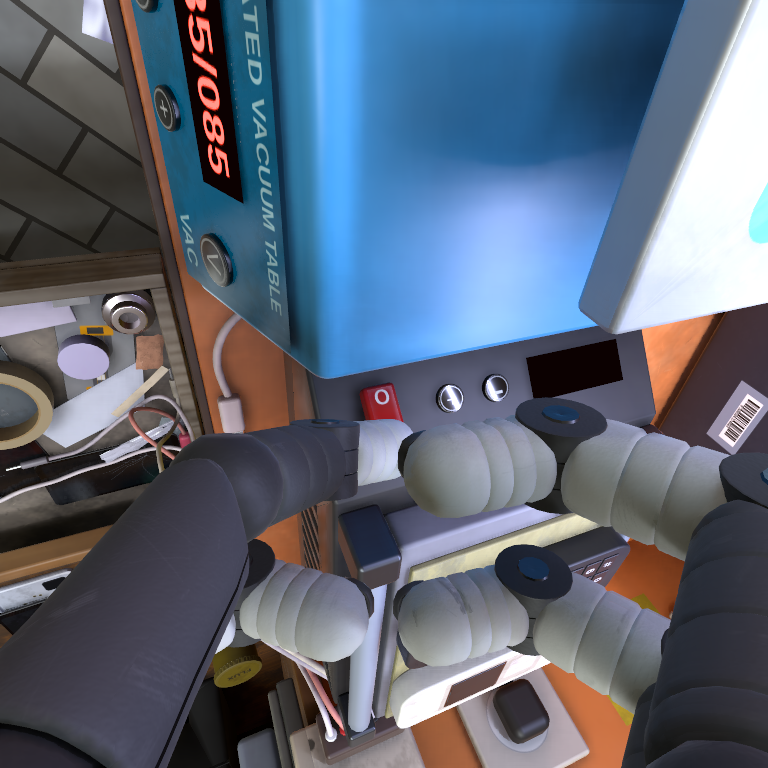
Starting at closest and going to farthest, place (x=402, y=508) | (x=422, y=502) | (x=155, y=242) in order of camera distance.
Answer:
(x=422, y=502) → (x=402, y=508) → (x=155, y=242)

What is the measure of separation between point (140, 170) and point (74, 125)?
4.66 inches

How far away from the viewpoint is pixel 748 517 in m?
0.065

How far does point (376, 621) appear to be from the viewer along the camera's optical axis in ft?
0.638

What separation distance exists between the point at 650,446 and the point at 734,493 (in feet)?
0.044

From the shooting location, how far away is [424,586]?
0.104m

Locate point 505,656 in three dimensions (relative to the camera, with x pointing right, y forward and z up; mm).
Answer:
(61, 254, -138)

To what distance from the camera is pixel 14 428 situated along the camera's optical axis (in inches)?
17.42

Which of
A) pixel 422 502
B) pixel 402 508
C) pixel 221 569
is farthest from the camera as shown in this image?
pixel 402 508

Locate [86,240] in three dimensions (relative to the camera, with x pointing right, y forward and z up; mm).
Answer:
(-585, 989, 282)

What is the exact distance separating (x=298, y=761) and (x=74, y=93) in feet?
3.311

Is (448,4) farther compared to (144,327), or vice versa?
(144,327)

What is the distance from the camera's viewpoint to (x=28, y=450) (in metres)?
0.470

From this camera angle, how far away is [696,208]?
86 millimetres

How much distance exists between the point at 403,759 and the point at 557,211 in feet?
1.259

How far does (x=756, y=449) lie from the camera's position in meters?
0.324

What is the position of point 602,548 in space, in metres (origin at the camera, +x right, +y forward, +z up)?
(0.094, 0.216, -0.071)

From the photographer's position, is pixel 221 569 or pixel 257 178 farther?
pixel 257 178

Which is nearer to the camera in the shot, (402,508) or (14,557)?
(402,508)

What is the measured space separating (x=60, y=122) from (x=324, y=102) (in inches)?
39.97

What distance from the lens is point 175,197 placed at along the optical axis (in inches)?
6.09

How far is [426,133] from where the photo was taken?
10.9cm

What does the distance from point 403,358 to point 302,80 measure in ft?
0.247
